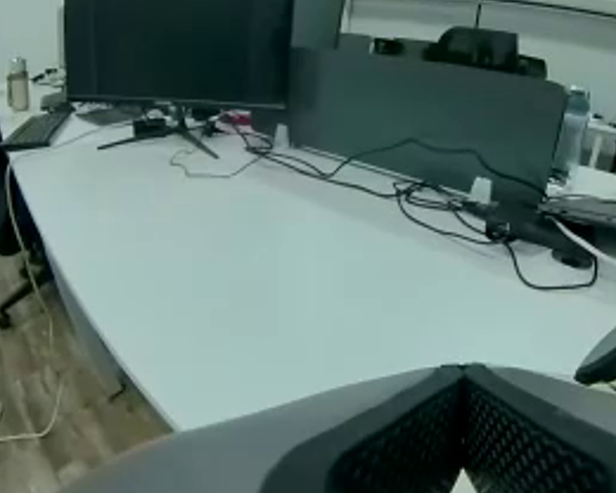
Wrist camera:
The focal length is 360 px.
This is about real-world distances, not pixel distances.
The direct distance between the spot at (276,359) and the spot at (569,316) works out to 0.325 m.
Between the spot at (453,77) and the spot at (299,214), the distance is 0.360 m.
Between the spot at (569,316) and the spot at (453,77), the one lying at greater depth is the spot at (453,77).
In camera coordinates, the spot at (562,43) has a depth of 2.376 m.
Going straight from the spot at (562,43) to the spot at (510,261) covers 3.344 m.
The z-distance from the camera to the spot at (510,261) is 0.450 m.
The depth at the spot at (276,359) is 0.341 m.
